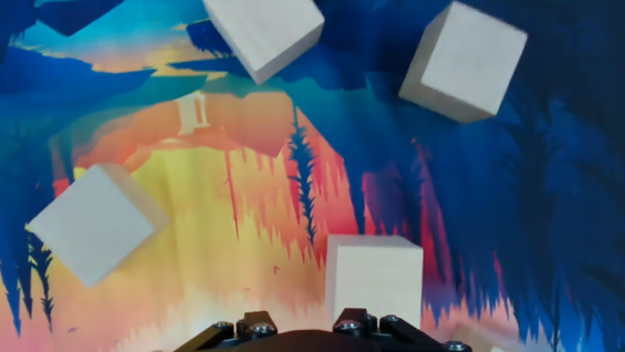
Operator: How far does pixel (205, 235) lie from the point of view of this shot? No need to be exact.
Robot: 39 cm
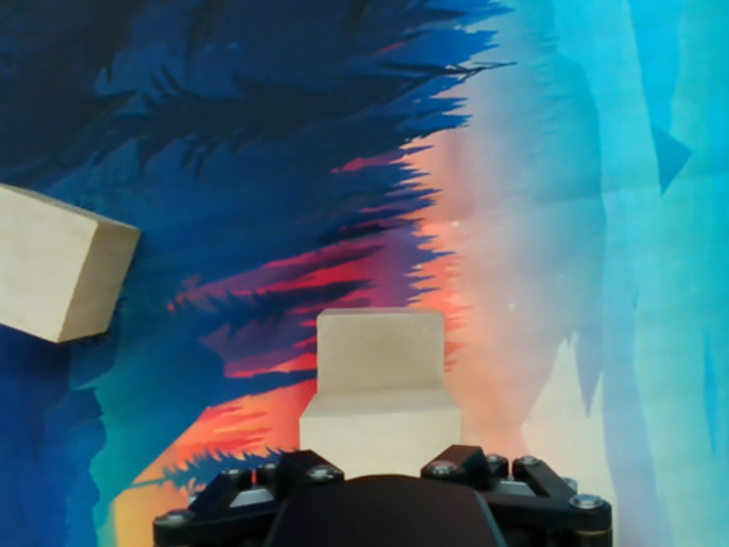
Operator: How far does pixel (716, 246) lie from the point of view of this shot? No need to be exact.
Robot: 38 cm
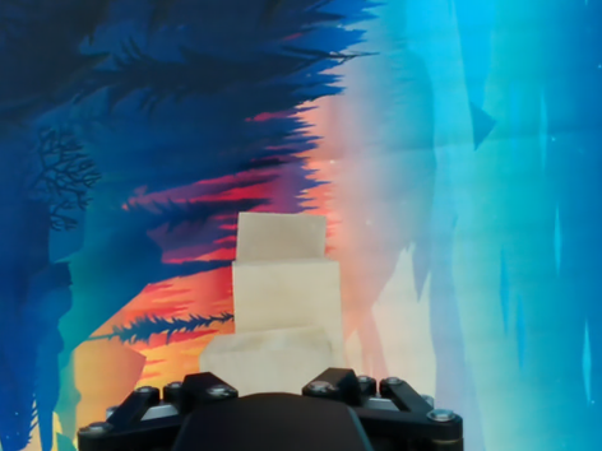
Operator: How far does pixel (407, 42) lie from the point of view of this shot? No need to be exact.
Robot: 46 cm
